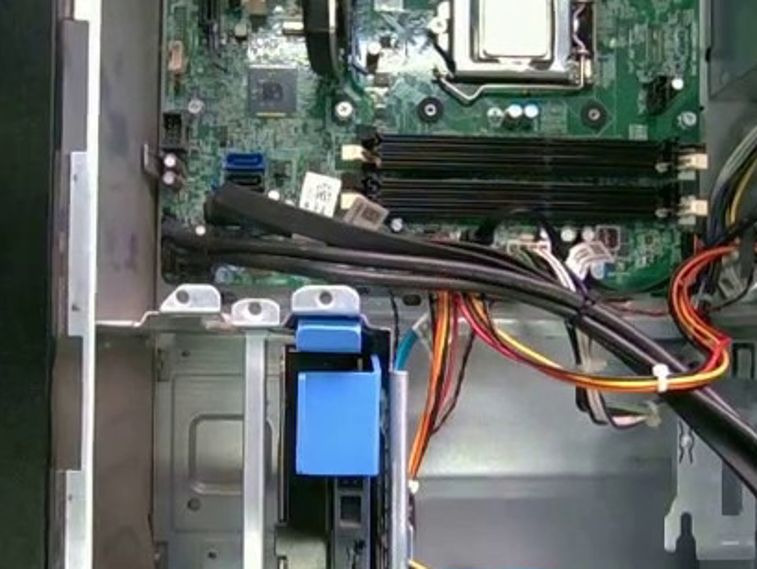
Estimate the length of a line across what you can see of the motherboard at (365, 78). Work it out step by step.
Actual size ≈ 24.4 cm
Edge pixels: (163, 74), (700, 85)
Size in the image = sqrt((700 - 163)^2 + (85 - 74)^2) = 537 px
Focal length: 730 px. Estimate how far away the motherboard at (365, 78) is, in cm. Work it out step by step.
Depth = focal length * actual size / size in the image = 730 * 24.4 / 537 = 33.2 cm
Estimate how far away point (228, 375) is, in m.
0.337
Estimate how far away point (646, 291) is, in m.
0.324
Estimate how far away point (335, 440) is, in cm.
18.5
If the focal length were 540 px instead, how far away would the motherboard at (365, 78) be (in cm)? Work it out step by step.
Depth = focal length * actual size / size in the image = 540 * 24.4 / 537 = 24.5 cm
